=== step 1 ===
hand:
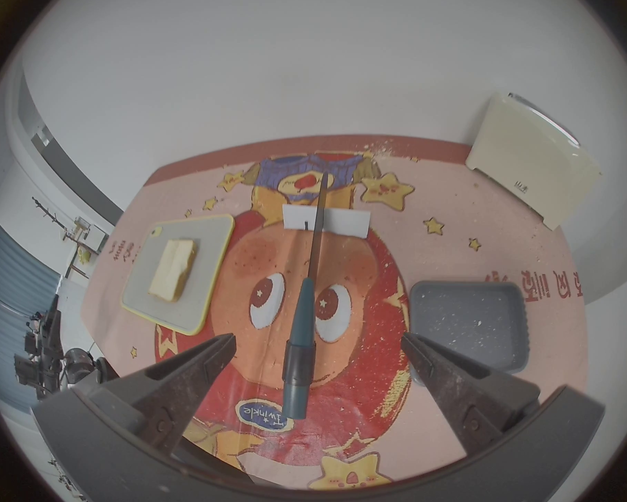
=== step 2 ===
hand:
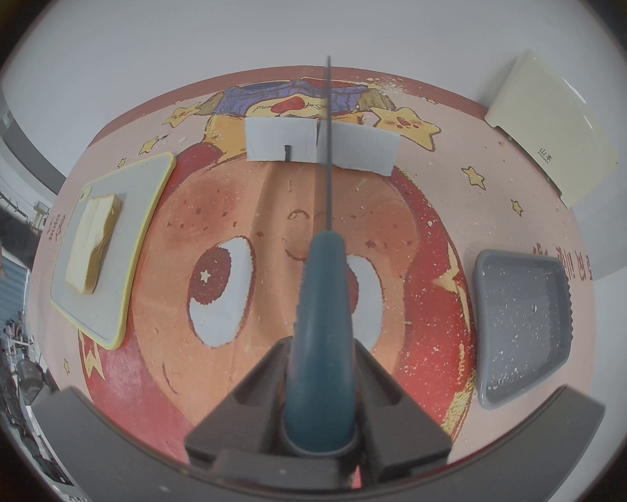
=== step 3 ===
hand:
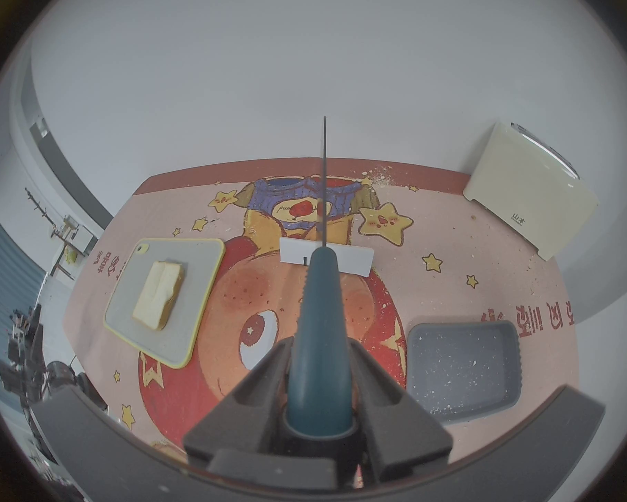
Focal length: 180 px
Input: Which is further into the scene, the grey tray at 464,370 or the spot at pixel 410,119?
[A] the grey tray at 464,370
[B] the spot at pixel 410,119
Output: B
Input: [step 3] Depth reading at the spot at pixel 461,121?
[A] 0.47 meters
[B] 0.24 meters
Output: B
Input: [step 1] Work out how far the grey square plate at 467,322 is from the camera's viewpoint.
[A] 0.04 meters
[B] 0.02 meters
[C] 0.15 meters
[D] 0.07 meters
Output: C
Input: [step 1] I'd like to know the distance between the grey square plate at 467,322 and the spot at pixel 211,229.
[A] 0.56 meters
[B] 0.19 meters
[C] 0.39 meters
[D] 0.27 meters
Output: C
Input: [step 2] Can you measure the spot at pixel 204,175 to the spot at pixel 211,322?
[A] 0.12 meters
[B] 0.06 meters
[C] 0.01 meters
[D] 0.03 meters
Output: A
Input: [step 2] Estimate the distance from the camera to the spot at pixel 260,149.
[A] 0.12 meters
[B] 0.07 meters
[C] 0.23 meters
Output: A
